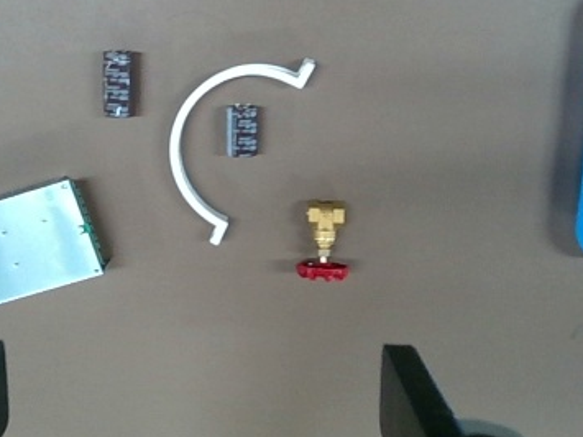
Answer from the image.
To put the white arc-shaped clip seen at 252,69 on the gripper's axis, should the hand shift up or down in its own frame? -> up
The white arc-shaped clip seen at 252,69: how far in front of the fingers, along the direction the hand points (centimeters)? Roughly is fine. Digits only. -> 44
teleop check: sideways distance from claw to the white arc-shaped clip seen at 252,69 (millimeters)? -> 27 to the right
